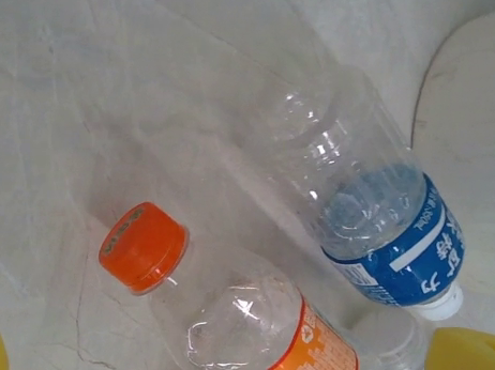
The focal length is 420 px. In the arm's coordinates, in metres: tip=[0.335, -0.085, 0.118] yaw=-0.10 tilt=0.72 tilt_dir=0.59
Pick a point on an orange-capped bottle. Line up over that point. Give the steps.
Orange-capped bottle: pixel (250, 345)
Spot straight below the gripper: (82, 273)
Error right in the picture: about 0.045 m
Error up in the picture: about -0.024 m
Picture right, in the arm's axes = (cos(yaw), sin(yaw)) = (cos(-0.10), sin(-0.10)) = (0.995, -0.100)
Picture up, in the arm's axes = (-sin(yaw), cos(yaw)) = (0.100, 0.995)
Move = error right * picture right + error up * picture up = 0.045 * (0.995, -0.100) + (-0.024) * (0.100, 0.995) = (0.042, -0.028) m
Target = tip + move = (0.335, -0.085) + (0.042, -0.028) = (0.377, -0.113) m
Distance to move = sqrt(0.042^2 + (-0.028)^2) = 0.050 m
Already lined up (within 0.02 m)? 0.050 >= 0.02, so no
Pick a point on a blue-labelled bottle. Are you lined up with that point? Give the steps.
Blue-labelled bottle: pixel (379, 222)
Spot straight below the gripper: (82, 273)
Error right in the picture: about 0.123 m
Error up in the picture: about 0.017 m
Picture right, in the arm's axes = (cos(yaw), sin(yaw)) = (cos(-0.10), sin(-0.10)) = (0.995, -0.100)
Picture up, in the arm's axes = (-sin(yaw), cos(yaw)) = (0.100, 0.995)
Move = error right * picture right + error up * picture up = 0.123 * (0.995, -0.100) + 0.017 * (0.100, 0.995) = (0.124, 0.005) m
Target = tip + move = (0.335, -0.085) + (0.124, 0.005) = (0.459, -0.080) m
Distance to move = sqrt(0.124^2 + 0.005^2) = 0.124 m
Lined up (within 0.02 m)? 0.124 >= 0.02, so no
